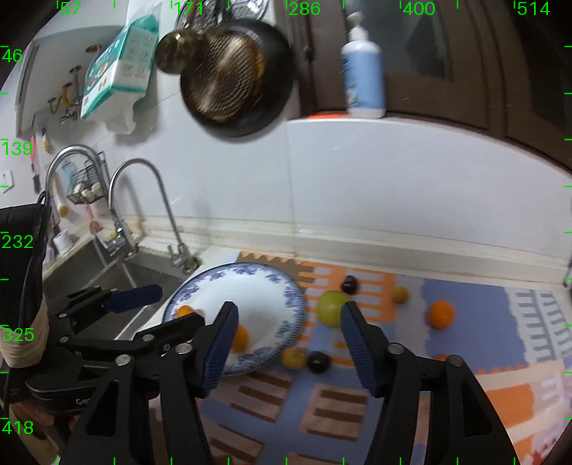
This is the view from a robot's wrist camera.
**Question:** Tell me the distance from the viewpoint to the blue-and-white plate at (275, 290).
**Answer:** roughly 33.7 centimeters

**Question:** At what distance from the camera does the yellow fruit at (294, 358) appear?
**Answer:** roughly 22.1 centimeters

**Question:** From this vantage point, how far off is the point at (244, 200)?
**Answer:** roughly 41.8 centimeters

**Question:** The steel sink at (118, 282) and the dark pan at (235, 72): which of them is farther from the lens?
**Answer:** the steel sink

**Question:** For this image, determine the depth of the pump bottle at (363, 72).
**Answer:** roughly 23.0 centimeters

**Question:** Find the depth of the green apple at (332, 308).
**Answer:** roughly 25.7 centimeters

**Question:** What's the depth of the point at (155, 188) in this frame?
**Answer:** roughly 48.8 centimeters

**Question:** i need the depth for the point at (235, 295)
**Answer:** roughly 33.9 centimeters

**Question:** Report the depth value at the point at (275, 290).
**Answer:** roughly 33.7 centimeters

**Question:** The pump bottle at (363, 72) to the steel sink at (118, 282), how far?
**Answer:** roughly 67.3 centimeters

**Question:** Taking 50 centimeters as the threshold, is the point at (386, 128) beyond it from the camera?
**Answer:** nope

